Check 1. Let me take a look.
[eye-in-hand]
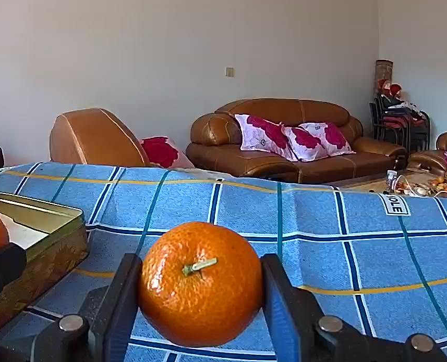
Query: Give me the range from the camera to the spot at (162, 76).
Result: Close to 259cm.
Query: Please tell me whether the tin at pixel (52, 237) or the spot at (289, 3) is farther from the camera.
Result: The spot at (289, 3) lies farther out.
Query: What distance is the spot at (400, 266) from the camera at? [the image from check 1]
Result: 30cm.
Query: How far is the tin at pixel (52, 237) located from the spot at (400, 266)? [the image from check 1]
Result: Close to 36cm.
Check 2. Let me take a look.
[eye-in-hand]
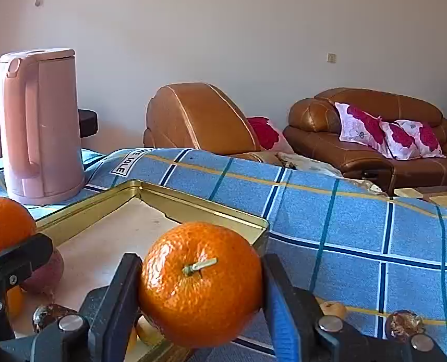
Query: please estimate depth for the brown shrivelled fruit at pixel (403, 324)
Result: The depth is 23cm.
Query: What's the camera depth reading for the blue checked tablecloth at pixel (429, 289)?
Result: It's roughly 28cm from the lens.
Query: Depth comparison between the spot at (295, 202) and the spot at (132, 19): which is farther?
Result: the spot at (132, 19)
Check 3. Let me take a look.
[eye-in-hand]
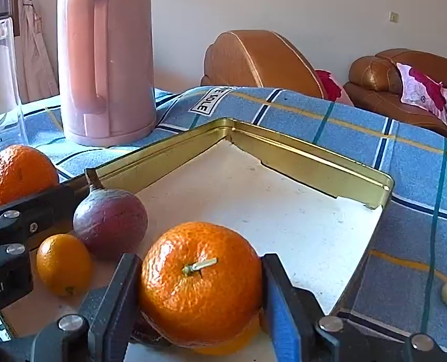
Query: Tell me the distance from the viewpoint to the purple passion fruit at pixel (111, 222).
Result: It's roughly 19cm from the lens.
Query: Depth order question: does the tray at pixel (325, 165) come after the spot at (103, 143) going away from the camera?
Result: No.
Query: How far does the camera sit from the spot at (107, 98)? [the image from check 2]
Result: Its depth is about 233cm.
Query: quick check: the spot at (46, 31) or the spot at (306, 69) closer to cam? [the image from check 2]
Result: I'd say the spot at (46, 31).
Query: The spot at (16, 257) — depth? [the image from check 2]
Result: Estimated at 13cm.
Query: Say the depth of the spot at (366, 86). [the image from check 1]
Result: About 395cm.
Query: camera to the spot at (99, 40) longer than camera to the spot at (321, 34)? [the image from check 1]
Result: No.
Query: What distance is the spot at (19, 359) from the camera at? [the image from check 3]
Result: Close to 6cm.
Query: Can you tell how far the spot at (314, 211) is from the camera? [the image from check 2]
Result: About 38cm from the camera.
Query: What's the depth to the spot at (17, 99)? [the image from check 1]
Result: Estimated at 203cm.
